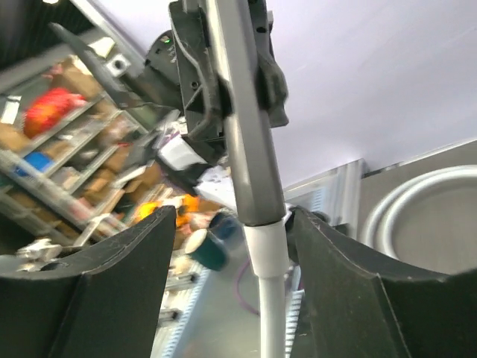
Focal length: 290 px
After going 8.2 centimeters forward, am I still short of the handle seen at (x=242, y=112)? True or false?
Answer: false
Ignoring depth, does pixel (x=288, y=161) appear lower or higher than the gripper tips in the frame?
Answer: higher
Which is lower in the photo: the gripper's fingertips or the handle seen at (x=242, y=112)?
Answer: the gripper's fingertips
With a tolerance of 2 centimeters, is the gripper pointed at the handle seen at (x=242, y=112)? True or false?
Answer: false
